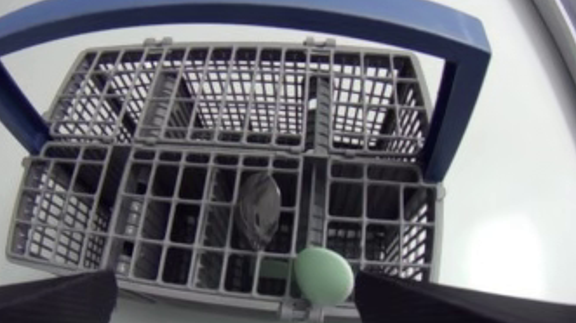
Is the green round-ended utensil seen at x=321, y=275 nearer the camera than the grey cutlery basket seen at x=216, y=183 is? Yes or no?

Yes

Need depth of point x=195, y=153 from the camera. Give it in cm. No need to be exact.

19 centimetres

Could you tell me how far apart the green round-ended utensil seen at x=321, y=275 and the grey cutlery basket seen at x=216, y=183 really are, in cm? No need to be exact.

7 centimetres

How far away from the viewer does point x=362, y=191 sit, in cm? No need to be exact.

18 centimetres

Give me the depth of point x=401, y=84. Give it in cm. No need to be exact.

22 centimetres

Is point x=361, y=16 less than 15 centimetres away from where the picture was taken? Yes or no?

Yes

